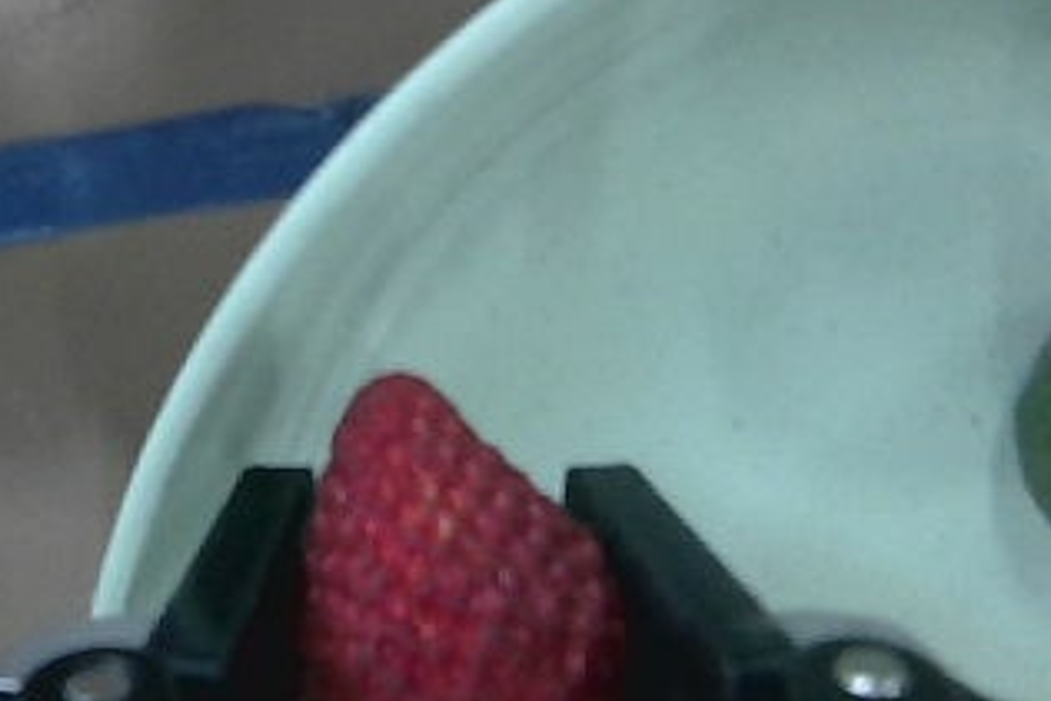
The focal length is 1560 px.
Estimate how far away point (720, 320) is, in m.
0.162
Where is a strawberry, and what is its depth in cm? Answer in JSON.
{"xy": [463, 606], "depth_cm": 12.6}
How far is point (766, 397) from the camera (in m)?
0.166
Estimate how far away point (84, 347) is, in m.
0.160
